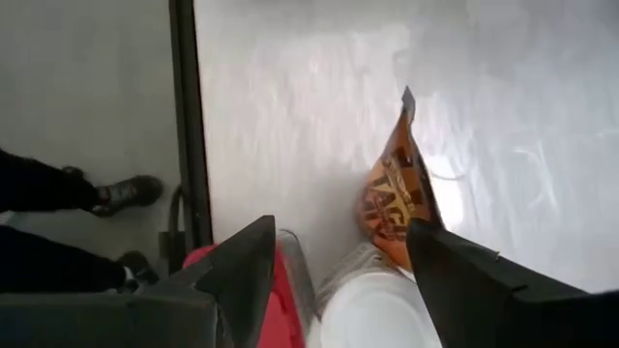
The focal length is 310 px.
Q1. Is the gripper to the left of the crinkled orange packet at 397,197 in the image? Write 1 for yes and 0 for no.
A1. 1

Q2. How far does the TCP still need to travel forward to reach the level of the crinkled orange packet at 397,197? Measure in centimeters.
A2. 2.8 cm

